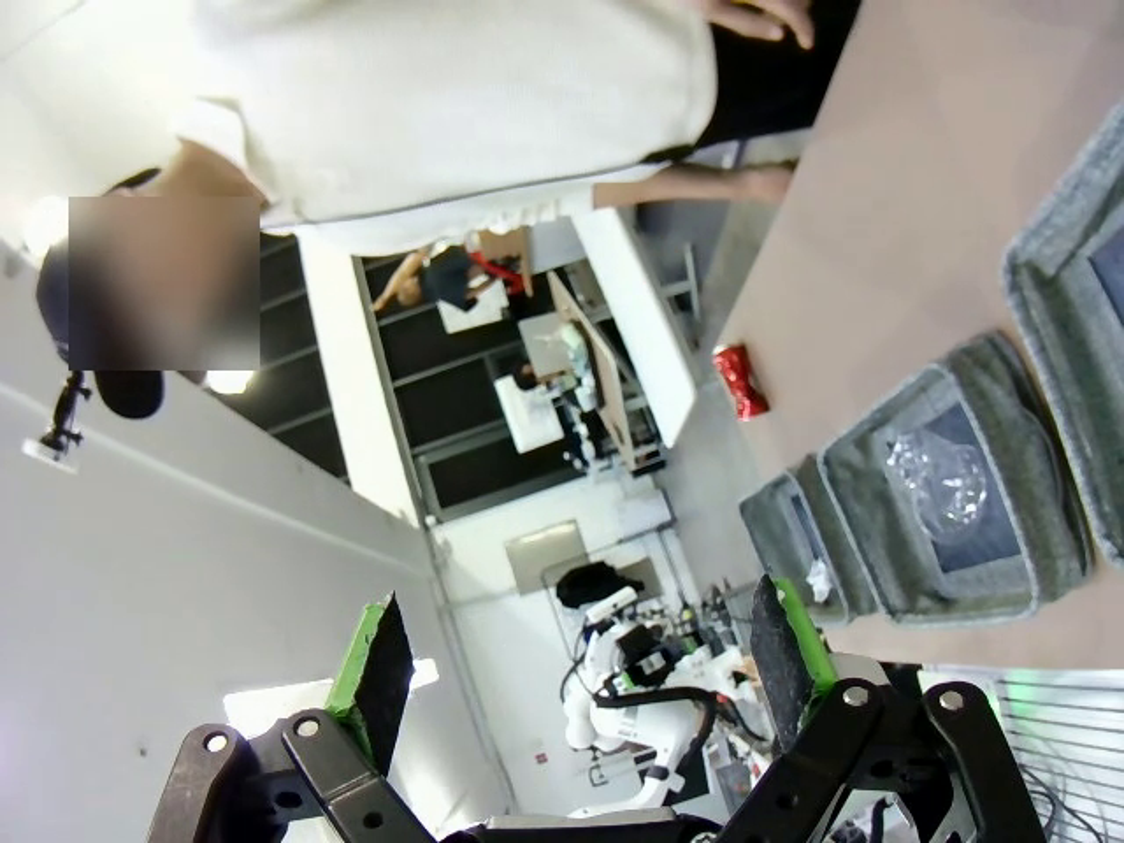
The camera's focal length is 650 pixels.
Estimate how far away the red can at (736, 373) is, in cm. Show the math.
Actual size ≈ 12.0 cm
Edge pixels: (725, 346), (754, 415)
Size in the image = √((754 − 725)² + (415 − 346)²) = 75 px
Depth = focal length × actual size ÷ size in the image = 650 × 12.0 ÷ 75 = 104.0 cm
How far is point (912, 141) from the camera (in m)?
0.456
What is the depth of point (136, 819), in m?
1.325
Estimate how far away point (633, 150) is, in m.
0.676
